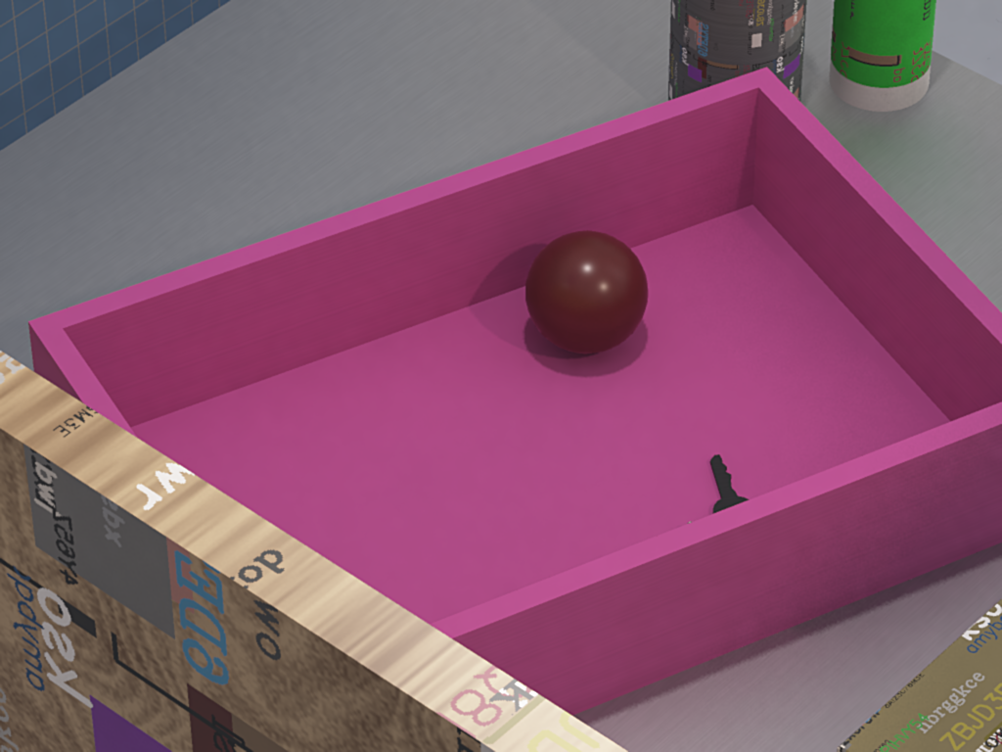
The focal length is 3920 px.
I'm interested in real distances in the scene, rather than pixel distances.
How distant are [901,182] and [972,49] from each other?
1.47 meters

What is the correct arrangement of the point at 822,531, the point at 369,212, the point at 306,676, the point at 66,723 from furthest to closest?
the point at 369,212 → the point at 822,531 → the point at 66,723 → the point at 306,676

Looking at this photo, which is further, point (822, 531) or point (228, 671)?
point (822, 531)

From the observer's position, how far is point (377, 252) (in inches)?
70.61

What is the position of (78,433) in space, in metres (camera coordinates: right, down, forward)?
(-0.106, 0.014, 0.981)

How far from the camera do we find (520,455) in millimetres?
1770

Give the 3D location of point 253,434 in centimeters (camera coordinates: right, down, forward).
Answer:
(-11.2, 2.6, 178.1)

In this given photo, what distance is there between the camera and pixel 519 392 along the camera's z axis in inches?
70.91

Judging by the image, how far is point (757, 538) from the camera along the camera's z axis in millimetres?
1645

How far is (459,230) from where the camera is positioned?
1.81 metres

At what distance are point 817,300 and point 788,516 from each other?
0.23 meters

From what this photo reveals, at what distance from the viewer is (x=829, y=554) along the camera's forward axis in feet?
5.50

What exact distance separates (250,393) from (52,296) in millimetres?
121

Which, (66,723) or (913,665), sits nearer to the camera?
(66,723)

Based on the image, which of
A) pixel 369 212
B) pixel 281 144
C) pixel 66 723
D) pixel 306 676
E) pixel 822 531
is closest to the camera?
pixel 306 676

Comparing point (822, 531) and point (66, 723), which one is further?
point (822, 531)

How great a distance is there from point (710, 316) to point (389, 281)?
0.15m

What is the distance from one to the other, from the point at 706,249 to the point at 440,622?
1.137ft

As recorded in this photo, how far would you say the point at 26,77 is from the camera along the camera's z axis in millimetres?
2108

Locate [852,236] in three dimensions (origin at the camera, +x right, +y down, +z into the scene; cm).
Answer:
(16.3, -6.4, 181.3)

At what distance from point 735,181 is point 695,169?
1.10 inches

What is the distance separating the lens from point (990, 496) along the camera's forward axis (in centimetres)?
170.7

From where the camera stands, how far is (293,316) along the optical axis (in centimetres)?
179.2
